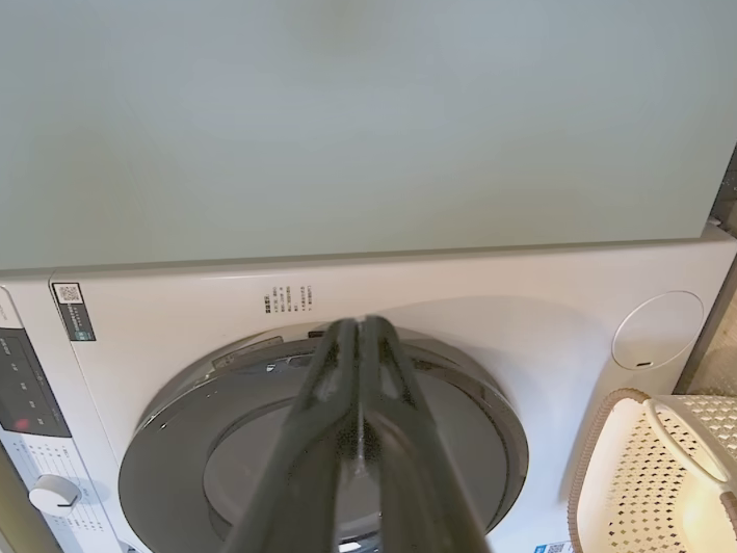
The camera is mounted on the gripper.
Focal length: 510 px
The point at (206,403) appears at a camera distance of 52.0 cm.
From the point at (542,273) to the point at (481,452) it is 22.5 cm.
The point at (521,29) lies at roughly 39.2 cm from the camera.
Ranking the point at (542,273) and the point at (517,525) by depth, the farther comes out as the point at (517,525).
The point at (446,294) sits 51.0 cm from the camera.
